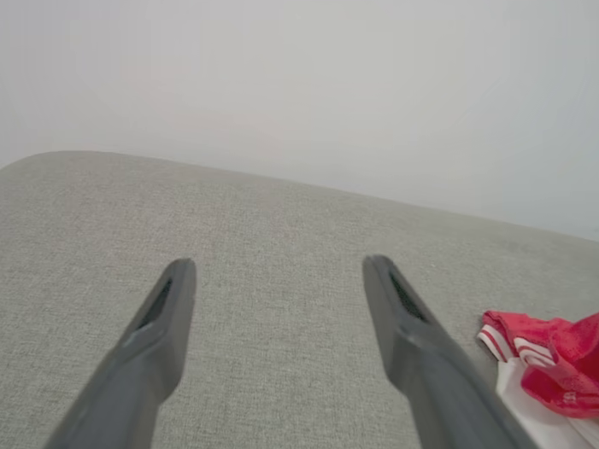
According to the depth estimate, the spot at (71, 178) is 435 mm from the camera.
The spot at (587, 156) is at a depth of 721 mm.
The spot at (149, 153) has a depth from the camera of 678 mm.
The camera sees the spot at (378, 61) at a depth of 631 mm.
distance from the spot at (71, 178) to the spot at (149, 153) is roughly 253 mm
